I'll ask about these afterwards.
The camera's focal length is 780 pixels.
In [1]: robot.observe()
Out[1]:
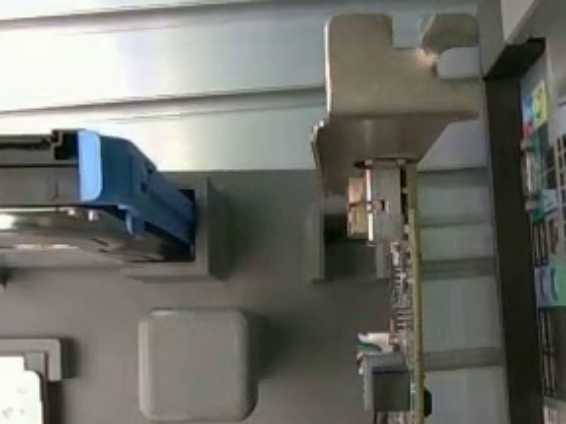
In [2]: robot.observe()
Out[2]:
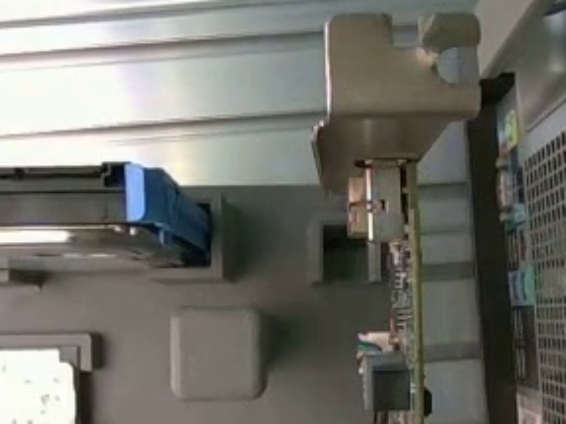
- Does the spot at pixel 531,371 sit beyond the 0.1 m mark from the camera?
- yes
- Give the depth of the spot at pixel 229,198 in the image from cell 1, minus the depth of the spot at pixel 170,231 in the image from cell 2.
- 0.082 m
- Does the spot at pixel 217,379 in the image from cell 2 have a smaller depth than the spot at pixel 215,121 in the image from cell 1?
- yes
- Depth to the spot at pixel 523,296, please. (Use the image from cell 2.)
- about 0.338 m
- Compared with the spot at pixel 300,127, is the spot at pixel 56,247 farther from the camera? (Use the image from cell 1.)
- no
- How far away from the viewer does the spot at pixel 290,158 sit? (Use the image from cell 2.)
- about 0.392 m
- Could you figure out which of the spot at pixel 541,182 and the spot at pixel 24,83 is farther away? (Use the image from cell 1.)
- the spot at pixel 24,83
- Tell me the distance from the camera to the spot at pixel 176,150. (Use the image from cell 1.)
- about 0.352 m
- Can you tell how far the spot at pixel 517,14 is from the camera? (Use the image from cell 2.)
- about 0.277 m
